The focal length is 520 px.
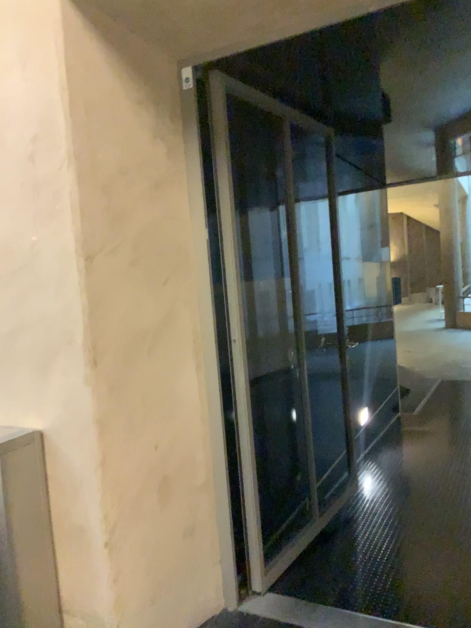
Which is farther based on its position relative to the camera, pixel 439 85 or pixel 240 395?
pixel 439 85

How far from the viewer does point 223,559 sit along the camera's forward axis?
2469mm

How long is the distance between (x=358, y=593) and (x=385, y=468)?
130 cm

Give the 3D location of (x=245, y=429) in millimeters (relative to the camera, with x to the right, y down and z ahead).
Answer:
(52, 581, 2477)

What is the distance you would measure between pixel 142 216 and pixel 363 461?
249cm

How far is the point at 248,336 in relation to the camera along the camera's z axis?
8.28 ft

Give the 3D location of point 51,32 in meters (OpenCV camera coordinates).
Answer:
(-0.68, -1.02, 1.94)

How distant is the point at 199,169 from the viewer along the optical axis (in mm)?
2383

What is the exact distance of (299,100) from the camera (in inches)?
126

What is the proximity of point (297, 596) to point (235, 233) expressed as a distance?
179cm

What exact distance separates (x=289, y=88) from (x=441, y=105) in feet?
2.89

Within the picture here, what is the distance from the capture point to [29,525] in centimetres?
206

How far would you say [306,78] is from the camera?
3188 mm

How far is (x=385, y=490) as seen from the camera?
3477 millimetres

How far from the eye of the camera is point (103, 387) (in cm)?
203

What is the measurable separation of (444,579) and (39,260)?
97.4 inches

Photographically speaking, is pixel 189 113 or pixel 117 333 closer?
pixel 117 333

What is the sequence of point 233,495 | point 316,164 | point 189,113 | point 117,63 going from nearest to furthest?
point 117,63 < point 189,113 < point 233,495 < point 316,164

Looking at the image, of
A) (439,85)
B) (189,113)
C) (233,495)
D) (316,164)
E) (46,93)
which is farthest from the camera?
(316,164)

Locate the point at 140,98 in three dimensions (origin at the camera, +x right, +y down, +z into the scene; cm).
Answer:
(-40, -87, 218)

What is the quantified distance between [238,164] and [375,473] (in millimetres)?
2343

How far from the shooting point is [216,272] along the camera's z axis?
7.92 feet

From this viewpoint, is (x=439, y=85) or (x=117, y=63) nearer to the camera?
(x=117, y=63)
